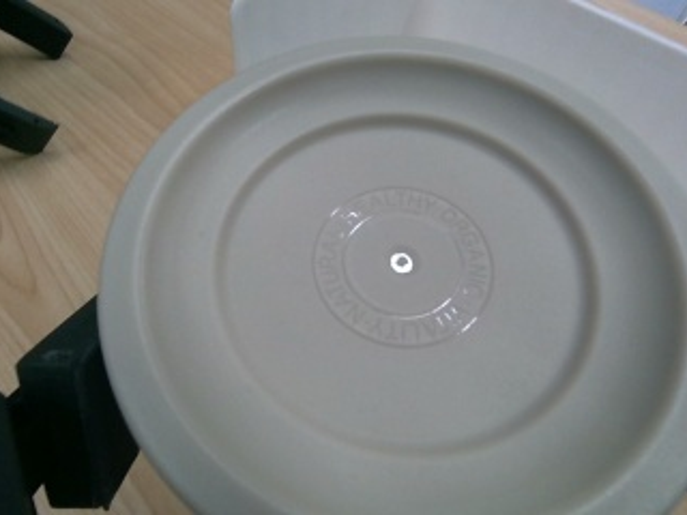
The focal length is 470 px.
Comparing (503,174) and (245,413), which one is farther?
(503,174)

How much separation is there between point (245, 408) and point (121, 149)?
0.803ft

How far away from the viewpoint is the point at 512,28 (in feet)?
0.765

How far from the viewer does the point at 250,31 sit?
0.201 metres

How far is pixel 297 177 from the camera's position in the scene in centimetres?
8.2

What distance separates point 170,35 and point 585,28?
26.9cm

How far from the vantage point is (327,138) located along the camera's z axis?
8.5cm

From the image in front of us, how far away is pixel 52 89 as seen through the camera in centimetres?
29.0

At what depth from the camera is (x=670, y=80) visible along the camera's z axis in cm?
19.5

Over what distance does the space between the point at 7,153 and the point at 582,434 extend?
0.994 feet

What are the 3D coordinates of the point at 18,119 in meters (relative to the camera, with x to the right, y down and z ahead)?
(-0.164, -0.070, 0.232)

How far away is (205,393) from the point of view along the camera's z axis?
6.2 cm

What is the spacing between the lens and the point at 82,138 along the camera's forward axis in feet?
0.875

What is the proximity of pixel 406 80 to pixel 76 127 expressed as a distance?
25.5 centimetres

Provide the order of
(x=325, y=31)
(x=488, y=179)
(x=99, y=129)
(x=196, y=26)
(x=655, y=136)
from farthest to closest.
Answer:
(x=196, y=26)
(x=99, y=129)
(x=325, y=31)
(x=655, y=136)
(x=488, y=179)

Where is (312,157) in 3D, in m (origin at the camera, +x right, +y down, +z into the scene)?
(-0.006, -0.018, 0.084)

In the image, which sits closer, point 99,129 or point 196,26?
point 99,129
